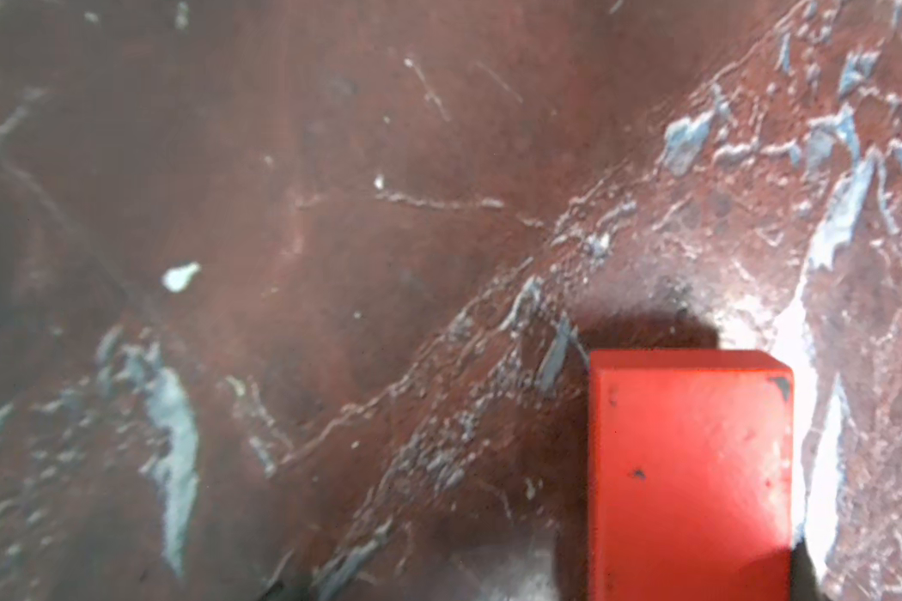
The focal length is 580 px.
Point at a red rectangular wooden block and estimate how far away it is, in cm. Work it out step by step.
Location: (688, 521)
Edges: (588, 568), (789, 568)
Size in pixels = 789 - 588 = 201 px
True size: about 3.0 cm
Distance = focal length * true size / size in pixels = 580 * 3.0 / 201 = 8.7 cm
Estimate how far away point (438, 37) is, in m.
0.093
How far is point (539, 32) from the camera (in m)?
0.095
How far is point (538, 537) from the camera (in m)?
0.105
